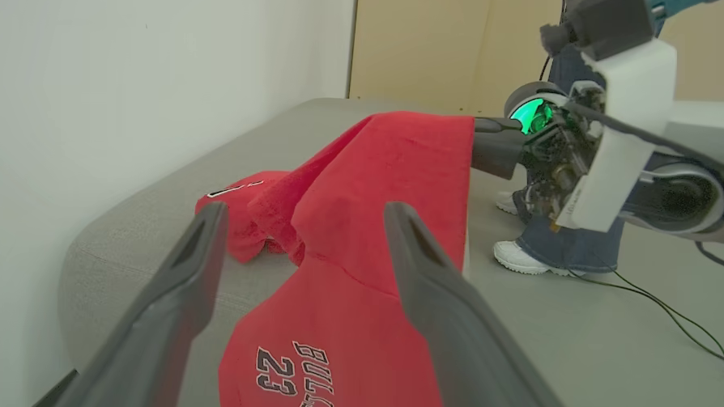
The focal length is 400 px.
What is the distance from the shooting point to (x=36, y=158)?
477 millimetres

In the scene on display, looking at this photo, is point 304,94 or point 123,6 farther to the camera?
point 304,94

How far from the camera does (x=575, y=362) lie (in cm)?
87.4

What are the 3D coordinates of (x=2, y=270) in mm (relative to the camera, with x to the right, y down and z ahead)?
(-483, 95, 477)

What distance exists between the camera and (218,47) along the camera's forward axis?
0.812 metres

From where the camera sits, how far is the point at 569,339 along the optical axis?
93.9 cm

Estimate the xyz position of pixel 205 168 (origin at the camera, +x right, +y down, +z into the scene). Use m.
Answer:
(-0.291, -0.062, 0.707)

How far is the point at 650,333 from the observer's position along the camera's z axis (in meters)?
0.992

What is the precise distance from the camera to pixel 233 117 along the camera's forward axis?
0.966 m

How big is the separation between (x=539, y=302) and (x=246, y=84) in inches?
36.21

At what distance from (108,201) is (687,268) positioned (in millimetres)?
1554

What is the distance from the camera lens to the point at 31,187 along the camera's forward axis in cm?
48.5

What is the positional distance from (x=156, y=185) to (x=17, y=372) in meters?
0.346

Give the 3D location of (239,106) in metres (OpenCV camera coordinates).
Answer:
(-0.320, -0.251, 0.987)

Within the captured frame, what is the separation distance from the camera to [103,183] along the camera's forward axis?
23.99 inches

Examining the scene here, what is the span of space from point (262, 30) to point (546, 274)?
102.4cm

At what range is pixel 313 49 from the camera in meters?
1.437

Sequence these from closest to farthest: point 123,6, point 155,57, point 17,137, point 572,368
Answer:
point 17,137 < point 123,6 < point 155,57 < point 572,368

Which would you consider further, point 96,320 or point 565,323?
point 565,323

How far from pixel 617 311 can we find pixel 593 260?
12.9 cm

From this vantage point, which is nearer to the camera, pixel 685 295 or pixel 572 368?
pixel 572 368

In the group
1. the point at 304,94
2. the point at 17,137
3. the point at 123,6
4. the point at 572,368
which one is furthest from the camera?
the point at 304,94

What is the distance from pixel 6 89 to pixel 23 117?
0.044 m
